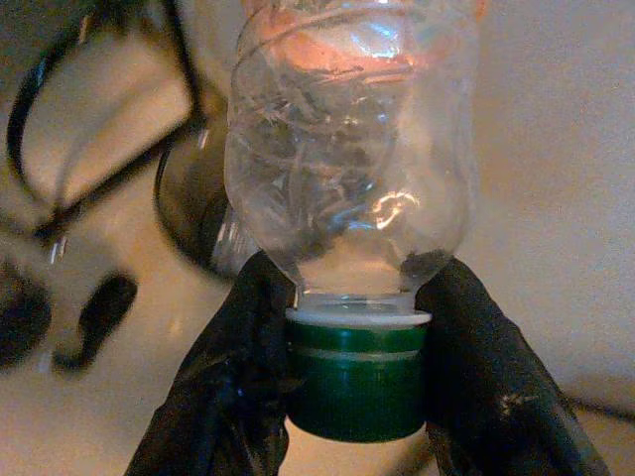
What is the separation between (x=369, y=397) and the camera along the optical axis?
0.067 m

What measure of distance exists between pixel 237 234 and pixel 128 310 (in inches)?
9.21

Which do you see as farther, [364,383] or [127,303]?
[127,303]

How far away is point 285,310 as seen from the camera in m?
0.075

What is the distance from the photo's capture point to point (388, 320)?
2.66 inches

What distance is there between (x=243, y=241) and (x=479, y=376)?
643 millimetres

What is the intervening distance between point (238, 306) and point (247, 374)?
13 millimetres

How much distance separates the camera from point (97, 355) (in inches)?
26.79

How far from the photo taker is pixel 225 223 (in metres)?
0.691

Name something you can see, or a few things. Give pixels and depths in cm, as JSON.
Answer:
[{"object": "green cap", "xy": [357, 375], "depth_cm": 6.7}]

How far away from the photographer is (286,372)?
0.070 m

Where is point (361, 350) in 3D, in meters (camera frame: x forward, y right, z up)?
(0.067, 0.007, -0.019)

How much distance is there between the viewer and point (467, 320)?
67 mm

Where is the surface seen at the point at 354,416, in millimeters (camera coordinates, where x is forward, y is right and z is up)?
(67, 6, -30)

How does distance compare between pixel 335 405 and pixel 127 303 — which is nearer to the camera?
pixel 335 405

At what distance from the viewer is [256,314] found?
0.231ft
